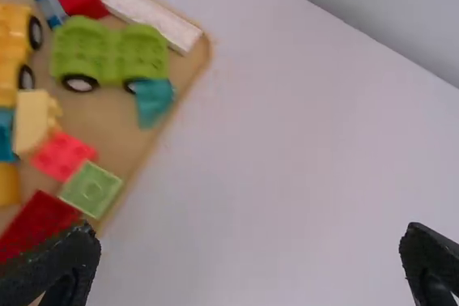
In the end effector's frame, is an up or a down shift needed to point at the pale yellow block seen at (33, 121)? down
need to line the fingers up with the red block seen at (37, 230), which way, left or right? left
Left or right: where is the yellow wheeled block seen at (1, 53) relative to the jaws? left
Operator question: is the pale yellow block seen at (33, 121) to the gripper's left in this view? yes
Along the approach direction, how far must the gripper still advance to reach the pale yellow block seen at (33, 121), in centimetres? approximately 13.5 cm
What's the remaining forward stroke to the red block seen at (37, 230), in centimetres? approximately 8.9 cm
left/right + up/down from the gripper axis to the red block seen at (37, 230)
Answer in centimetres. left: 14.2 cm / down: 8.5 cm
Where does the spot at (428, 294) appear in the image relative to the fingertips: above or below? below
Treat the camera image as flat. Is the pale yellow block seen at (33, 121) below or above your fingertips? above
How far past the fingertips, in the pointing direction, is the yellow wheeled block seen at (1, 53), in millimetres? approximately 174 mm
